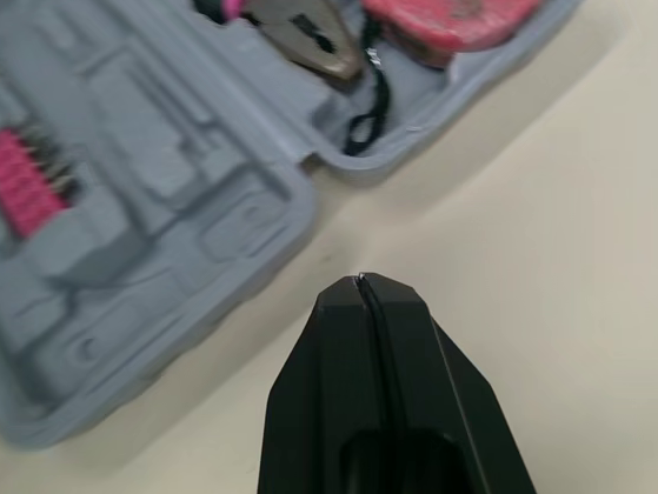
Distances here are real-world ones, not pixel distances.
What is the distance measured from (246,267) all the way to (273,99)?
0.061 m

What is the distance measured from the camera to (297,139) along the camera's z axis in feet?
0.507

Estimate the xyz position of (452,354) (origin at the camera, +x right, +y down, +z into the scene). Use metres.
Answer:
(0.019, 0.016, 0.070)

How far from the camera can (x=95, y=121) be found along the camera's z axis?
0.172m

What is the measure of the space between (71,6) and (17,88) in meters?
0.042

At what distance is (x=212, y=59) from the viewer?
0.168 metres

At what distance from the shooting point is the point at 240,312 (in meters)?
0.157

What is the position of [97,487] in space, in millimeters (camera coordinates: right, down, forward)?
(-73, 76, 143)

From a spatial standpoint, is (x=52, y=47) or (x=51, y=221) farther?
(x=52, y=47)

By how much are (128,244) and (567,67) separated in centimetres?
17.1

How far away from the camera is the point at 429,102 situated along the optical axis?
0.167m

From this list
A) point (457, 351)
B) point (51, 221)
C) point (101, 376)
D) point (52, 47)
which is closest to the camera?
point (457, 351)

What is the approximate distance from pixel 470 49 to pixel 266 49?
2.83 inches

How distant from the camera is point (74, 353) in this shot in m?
0.146

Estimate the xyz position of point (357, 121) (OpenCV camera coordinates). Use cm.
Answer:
(1.0, -4.3, 15.9)

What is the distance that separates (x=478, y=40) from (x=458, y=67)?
0.40 inches

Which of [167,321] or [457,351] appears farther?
[167,321]

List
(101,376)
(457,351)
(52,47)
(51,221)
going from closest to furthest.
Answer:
(457,351) → (101,376) → (51,221) → (52,47)

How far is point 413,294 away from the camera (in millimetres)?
81

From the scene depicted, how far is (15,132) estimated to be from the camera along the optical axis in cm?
17.0

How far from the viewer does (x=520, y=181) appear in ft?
0.530

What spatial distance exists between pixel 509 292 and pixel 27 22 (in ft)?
0.724

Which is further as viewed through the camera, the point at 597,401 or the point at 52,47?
the point at 52,47
